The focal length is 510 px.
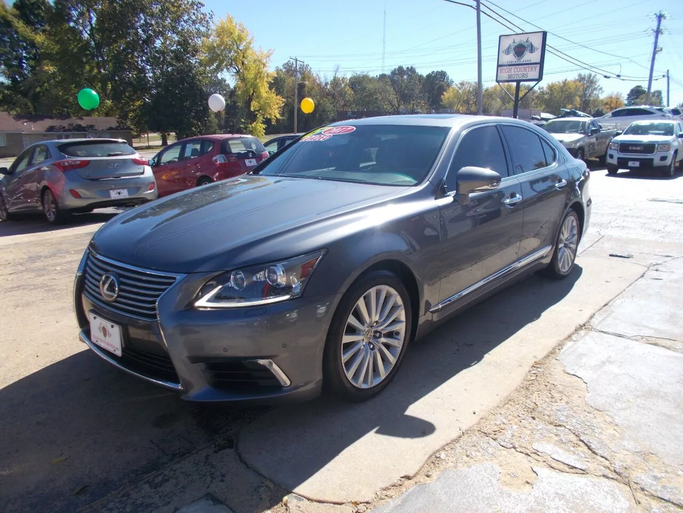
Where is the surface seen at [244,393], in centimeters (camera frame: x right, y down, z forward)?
(-48, 67, 251)

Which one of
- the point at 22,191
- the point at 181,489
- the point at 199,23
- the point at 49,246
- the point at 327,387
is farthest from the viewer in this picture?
the point at 199,23

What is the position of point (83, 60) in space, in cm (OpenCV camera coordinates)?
(-1852, -1404, 3662)

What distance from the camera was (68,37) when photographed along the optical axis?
118 feet

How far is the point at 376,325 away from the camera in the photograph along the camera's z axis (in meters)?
2.95

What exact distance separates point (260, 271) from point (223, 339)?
365mm

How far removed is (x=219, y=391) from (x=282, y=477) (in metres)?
0.51

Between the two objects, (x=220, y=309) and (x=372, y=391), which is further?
(x=372, y=391)

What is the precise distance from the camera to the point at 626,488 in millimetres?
2312

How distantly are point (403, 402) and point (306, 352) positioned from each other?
2.64 feet

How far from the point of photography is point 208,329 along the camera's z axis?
2402 mm

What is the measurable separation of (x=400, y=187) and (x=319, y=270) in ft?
3.57

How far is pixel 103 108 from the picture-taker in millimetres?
43438

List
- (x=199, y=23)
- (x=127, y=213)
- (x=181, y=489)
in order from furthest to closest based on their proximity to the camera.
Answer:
(x=199, y=23)
(x=127, y=213)
(x=181, y=489)

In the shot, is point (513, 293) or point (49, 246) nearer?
point (513, 293)

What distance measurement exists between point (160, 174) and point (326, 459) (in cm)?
1012

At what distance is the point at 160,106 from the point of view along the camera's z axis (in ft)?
116

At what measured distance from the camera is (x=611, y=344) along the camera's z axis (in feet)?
12.5

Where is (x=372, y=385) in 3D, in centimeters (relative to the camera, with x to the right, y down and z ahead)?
(18, 76, 300)

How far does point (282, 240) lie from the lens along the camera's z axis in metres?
2.60

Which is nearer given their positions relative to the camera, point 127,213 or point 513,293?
point 127,213

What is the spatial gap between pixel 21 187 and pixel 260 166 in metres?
7.13

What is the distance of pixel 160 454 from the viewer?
2.56m
